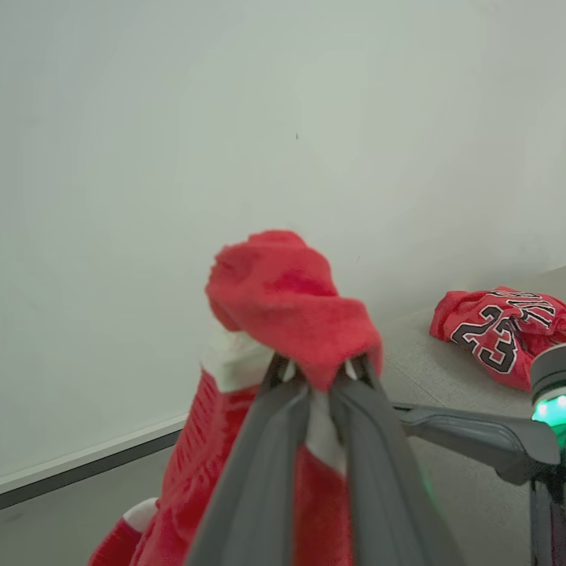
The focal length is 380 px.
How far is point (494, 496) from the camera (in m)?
0.444
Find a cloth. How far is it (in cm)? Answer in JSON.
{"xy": [280, 309], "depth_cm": 8.8}
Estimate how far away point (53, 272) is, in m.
0.527
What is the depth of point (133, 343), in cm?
64.5
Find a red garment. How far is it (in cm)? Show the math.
Pixel: (507, 323)
Endpoints: (484, 366), (534, 293)
Apparent size = sqrt((534 - 484)^2 + (366 - 293)^2) = 88 px
Actual size: about 12.3 cm
Depth = focal length * actual size / apparent size = 380 * 12.3 / 88 = 53.1 cm
